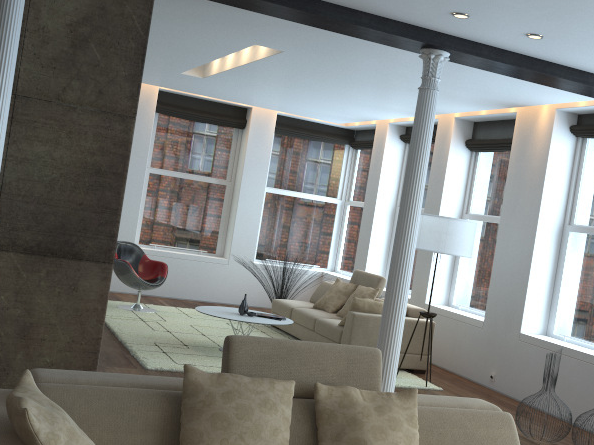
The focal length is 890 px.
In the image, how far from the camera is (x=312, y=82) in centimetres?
991

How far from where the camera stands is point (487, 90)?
27.9ft

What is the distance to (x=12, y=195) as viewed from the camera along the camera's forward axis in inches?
232

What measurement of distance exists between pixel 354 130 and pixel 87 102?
868cm

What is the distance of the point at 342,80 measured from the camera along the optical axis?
370 inches

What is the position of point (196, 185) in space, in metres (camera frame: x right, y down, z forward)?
(-1.51, -0.56, 13.58)

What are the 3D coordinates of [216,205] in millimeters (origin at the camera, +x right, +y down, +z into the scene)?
(-1224, -259, 13709)

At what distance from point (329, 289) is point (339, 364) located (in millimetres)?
6938

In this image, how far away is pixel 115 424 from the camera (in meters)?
3.70

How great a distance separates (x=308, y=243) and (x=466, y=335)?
480 centimetres

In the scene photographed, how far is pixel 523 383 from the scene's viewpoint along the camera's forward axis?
878cm

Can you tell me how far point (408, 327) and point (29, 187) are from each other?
15.9ft

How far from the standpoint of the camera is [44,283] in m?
5.99

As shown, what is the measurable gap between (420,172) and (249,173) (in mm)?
7141

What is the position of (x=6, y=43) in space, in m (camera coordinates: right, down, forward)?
(-1.76, -1.09, 5.53)

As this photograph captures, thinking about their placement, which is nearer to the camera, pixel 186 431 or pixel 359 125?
pixel 186 431

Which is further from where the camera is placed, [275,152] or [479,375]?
[275,152]

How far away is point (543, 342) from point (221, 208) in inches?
253

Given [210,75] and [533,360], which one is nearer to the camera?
[533,360]

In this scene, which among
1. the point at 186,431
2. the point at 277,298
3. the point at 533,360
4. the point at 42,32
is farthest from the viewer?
the point at 277,298

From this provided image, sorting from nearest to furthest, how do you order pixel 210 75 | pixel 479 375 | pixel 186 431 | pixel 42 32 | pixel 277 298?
pixel 186 431, pixel 42 32, pixel 479 375, pixel 210 75, pixel 277 298

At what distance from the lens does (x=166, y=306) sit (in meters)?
12.1

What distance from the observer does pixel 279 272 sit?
13.8m
